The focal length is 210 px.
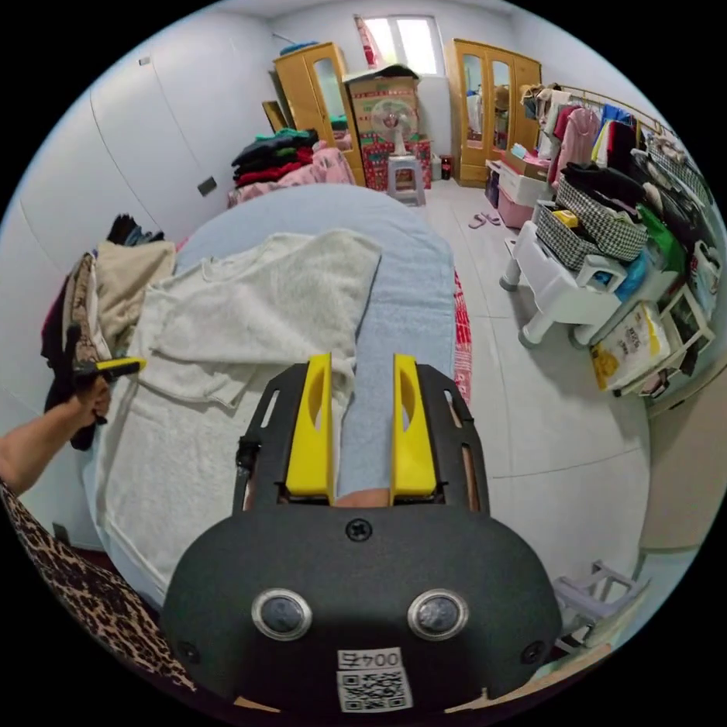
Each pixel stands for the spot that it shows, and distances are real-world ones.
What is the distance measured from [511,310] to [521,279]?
36.2cm

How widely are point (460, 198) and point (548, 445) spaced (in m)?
2.77

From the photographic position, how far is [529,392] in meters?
1.07

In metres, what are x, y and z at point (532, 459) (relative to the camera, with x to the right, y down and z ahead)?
(0.949, 0.535, 0.916)

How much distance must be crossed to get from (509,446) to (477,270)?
4.338ft

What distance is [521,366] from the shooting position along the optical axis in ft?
3.75

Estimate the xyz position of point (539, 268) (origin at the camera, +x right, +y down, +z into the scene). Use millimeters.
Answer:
(934, -509, 858)

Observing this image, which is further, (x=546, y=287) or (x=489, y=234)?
(x=489, y=234)

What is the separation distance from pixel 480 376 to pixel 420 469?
4.295 ft

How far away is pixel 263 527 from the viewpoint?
43mm

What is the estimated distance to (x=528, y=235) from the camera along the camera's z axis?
0.88 meters

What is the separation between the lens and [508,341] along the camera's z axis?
122.5cm

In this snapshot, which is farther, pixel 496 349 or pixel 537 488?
pixel 496 349

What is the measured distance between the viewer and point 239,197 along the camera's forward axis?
1.24m

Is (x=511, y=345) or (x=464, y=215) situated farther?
(x=464, y=215)

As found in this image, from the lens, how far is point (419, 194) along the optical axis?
6.721ft

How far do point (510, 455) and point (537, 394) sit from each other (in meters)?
0.41

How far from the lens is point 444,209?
1.98 meters

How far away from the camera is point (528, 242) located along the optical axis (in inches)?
35.34

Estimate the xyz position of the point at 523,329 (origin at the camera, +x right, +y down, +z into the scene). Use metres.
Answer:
(1.034, -0.227, 1.160)

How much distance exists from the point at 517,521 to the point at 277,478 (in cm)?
139.5

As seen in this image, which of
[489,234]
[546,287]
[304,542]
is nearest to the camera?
[304,542]

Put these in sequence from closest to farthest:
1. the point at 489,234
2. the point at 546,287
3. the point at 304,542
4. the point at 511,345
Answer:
the point at 304,542, the point at 546,287, the point at 511,345, the point at 489,234
